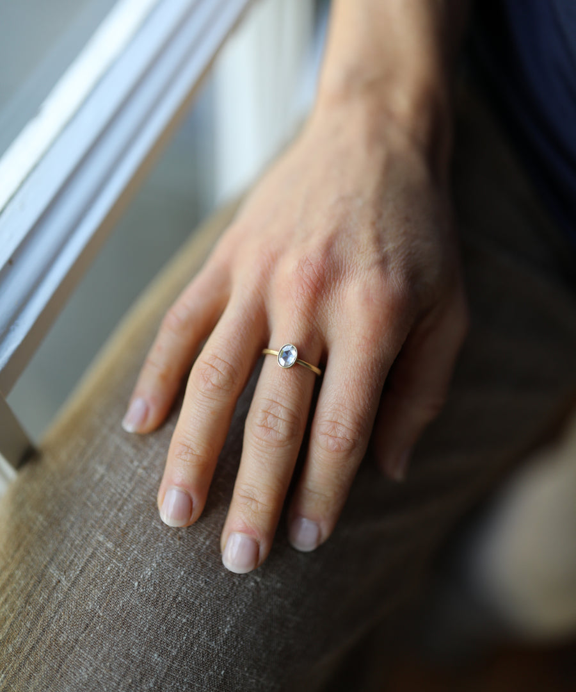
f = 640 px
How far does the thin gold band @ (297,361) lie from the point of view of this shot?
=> Approx. 18.7cm.
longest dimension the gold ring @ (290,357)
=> Approx. 1.8cm.
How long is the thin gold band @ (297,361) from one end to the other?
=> Approx. 1.9cm.
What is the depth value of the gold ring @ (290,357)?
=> Approx. 18.7cm.
